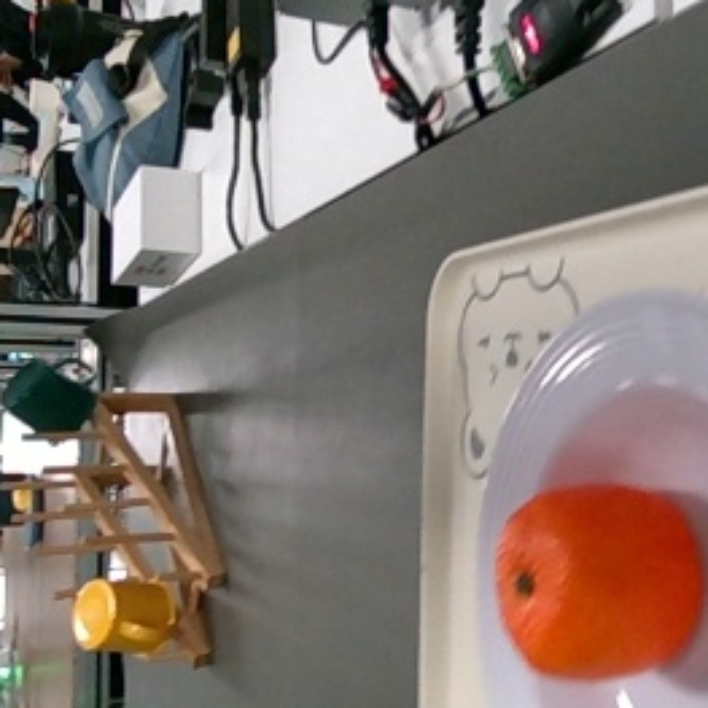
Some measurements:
**Question:** How wide does the hand have to open to take the orange?
**Answer:** Side to side, the width of the orange is about 7 cm.

**Question:** What depth does the camera see the orange at?
**Answer:** The z-distance from the camera to the orange is 33 cm.

